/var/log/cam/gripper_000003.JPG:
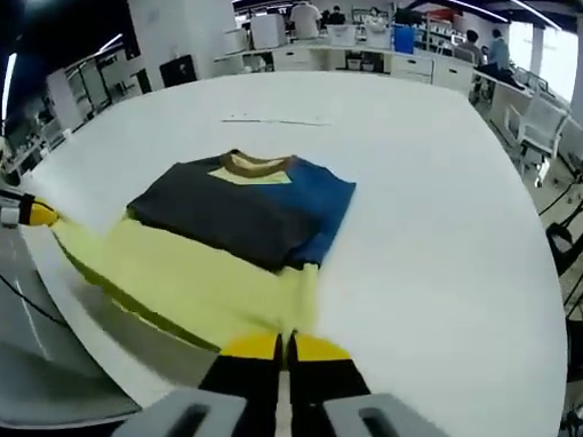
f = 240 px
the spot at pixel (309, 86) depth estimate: 0.76 m
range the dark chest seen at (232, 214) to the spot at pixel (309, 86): 0.65 m
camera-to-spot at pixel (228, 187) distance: 0.36 m
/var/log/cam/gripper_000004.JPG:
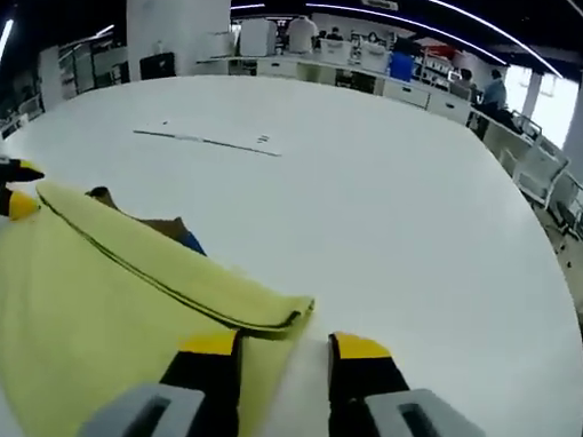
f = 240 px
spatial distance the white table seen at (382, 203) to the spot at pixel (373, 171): 0.07 m
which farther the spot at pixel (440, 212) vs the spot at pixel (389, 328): The spot at pixel (440, 212)
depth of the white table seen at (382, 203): 0.23 m
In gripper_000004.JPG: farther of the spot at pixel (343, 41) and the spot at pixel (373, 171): The spot at pixel (343, 41)
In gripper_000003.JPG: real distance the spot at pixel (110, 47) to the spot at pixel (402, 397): 7.01 m
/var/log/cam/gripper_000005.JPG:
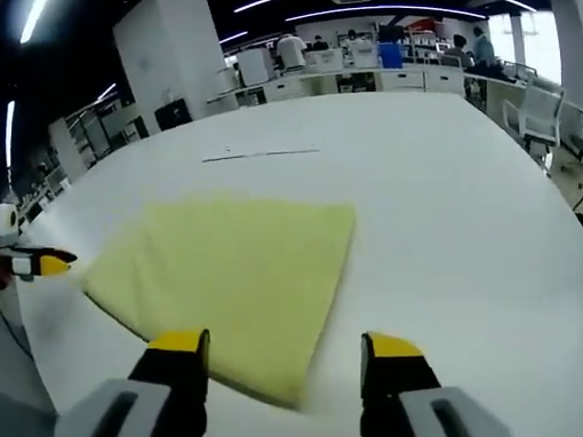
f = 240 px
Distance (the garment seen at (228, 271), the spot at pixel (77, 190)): 1.27 m
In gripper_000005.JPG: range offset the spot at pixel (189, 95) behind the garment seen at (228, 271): 2.12 m
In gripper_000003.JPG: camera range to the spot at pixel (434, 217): 0.29 m
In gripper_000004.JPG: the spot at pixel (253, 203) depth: 0.21 m
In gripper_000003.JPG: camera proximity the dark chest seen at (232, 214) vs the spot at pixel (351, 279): The spot at pixel (351, 279)
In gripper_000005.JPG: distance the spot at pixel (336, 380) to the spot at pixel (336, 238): 0.14 m
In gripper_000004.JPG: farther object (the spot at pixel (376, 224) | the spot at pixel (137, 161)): The spot at pixel (137, 161)
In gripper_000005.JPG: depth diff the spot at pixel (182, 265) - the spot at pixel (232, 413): 0.13 m
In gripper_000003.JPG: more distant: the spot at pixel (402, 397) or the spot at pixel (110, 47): The spot at pixel (110, 47)
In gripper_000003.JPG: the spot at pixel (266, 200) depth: 0.33 m
